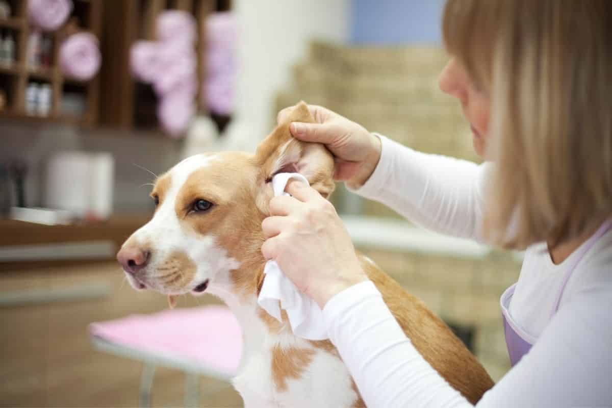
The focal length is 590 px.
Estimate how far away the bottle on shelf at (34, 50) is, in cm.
250.0
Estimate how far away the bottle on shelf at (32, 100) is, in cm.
254.7
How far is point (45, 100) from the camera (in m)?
2.588
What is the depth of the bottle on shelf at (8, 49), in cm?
239.8
